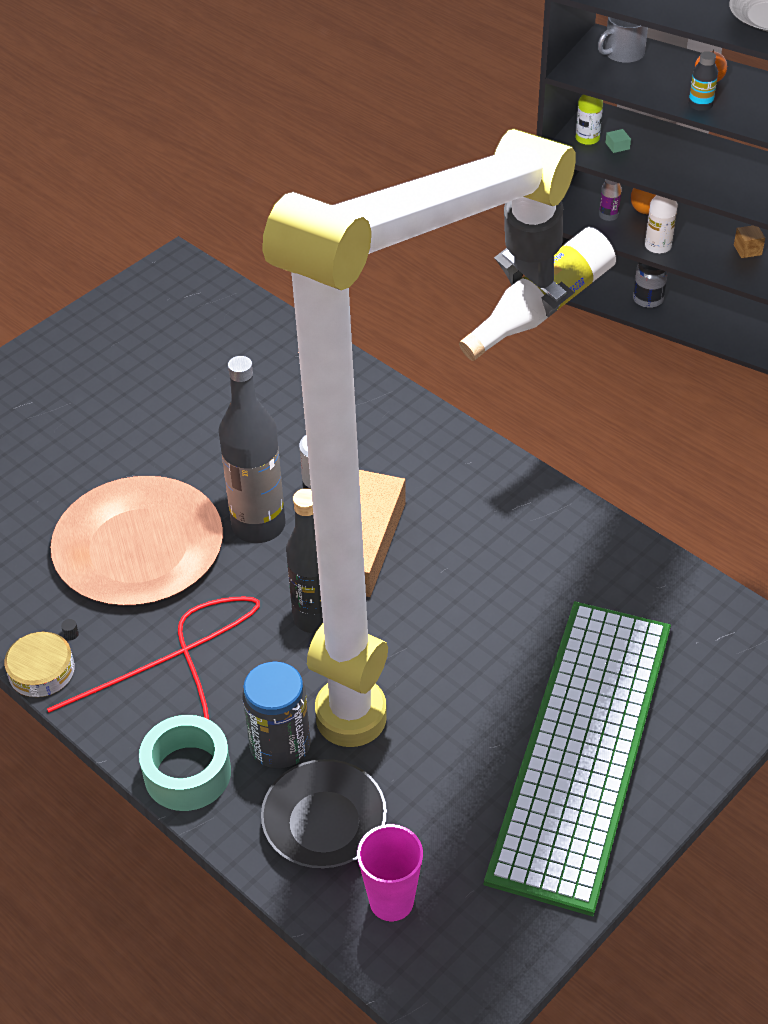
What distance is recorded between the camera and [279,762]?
1909 mm

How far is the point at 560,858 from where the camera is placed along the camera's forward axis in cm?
181.6

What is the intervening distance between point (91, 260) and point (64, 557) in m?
1.74

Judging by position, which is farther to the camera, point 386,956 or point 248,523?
point 248,523

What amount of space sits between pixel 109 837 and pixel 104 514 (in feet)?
2.39

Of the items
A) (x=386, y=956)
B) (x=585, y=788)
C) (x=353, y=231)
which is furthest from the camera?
(x=585, y=788)

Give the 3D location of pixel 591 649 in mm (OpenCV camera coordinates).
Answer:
(267, 177, 2018)

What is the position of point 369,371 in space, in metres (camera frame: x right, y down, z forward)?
(-0.022, -0.216, 2.404)

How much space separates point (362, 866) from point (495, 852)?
192 mm

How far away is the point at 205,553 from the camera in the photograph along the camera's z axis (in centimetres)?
214.3

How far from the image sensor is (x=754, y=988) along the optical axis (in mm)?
2472

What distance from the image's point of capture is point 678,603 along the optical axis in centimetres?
208.8

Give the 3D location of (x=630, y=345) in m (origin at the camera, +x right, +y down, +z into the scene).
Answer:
(0.550, -0.371, 3.491)

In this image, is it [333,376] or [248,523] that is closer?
[333,376]

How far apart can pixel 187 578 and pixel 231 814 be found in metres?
0.37

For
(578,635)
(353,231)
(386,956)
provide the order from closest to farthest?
1. (353,231)
2. (386,956)
3. (578,635)

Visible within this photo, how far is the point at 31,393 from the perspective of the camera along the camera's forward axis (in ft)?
7.83

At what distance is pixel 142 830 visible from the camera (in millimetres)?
2683

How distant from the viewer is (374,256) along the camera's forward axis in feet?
12.20

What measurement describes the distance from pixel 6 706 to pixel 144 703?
95.6cm

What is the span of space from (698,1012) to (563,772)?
0.77 metres

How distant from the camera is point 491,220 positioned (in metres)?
3.80

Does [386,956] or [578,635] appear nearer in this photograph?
[386,956]
